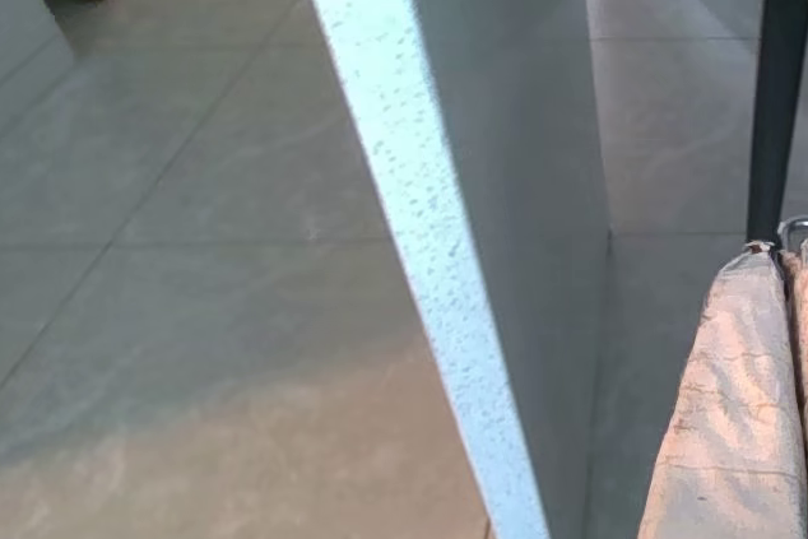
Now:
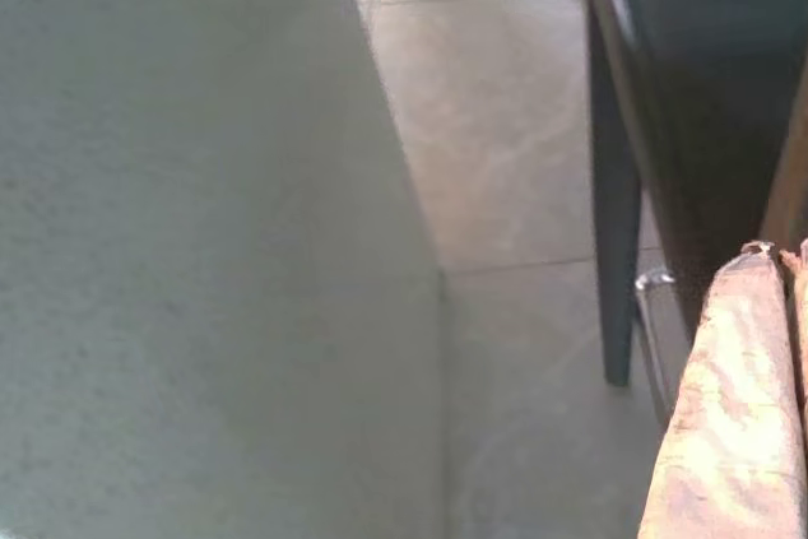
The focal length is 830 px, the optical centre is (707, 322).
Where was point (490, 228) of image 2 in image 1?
[654, 205]
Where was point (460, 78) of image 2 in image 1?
[641, 96]
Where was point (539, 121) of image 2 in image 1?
[705, 131]
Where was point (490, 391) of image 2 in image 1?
[641, 323]
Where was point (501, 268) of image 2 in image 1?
[661, 234]
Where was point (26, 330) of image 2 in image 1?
out of view
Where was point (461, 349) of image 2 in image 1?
[621, 290]
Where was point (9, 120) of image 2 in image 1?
out of view
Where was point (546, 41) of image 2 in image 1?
[716, 74]
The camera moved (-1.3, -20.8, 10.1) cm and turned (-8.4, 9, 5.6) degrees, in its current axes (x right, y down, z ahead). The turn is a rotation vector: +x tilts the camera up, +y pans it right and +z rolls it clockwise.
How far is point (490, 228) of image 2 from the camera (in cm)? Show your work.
Same point in image 1: (654, 205)
Lens distortion: small
Corrected for the turn = (654, 205) rotated by (8.4, -9, -5.6) degrees = (499, 86)
Disparity in y = 86 - 228 = -142 px
Pixels from centre = 86 - 322 = -236 px
Depth = (focal length * move down - pixels from centre * move ahead) / disparity = (830 * (-20.8) - (-236) * 10.1) / (-142) = (-17264 - (-2383.6)) / (-142) = -14880.4 / (-142) = 104.8 cm
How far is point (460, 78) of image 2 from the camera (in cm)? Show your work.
Same point in image 1: (641, 96)
Lens distortion: small
Corrected for the turn = (641, 96) rotated by (8.4, -9, -5.6) degrees = (470, -35)
Disparity in y = -35 - 78 = -113 px
Pixels from centre = -35 - 322 = -357 px
Depth = (focal length * move down - pixels from centre * move ahead) / disparity = (830 * (-20.8) - (-357) * 10.1) / (-113) = (-17264 - (-3605.7)) / (-113) = -13658.3 / (-113) = 120.9 cm
